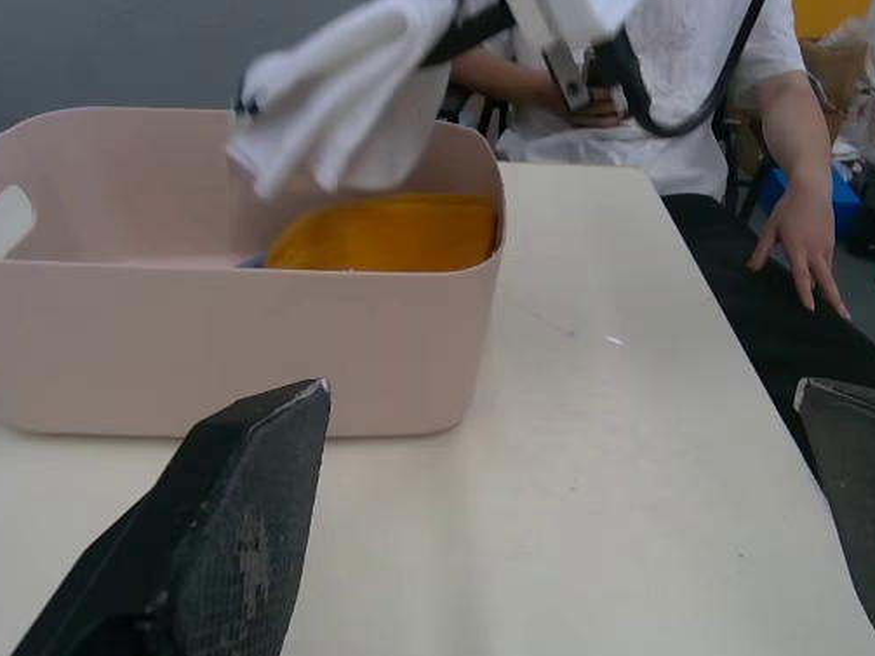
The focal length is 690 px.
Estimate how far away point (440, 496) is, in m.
0.298
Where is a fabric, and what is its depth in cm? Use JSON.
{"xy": [340, 107], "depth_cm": 24.6}
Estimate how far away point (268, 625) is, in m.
0.072
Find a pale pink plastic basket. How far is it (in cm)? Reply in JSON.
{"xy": [112, 178], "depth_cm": 37.9}
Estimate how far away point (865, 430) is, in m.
0.082
